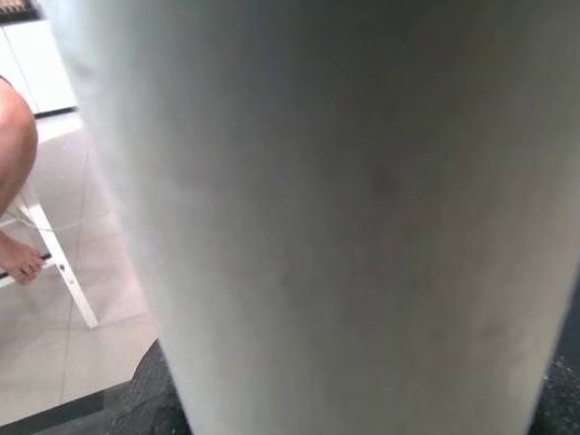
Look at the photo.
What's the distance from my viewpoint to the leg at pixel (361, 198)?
5 centimetres

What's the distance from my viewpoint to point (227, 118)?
4 centimetres

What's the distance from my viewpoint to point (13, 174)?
107 centimetres

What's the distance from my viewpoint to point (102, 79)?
5 centimetres

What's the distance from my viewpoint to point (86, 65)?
5 centimetres

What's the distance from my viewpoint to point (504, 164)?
4 centimetres

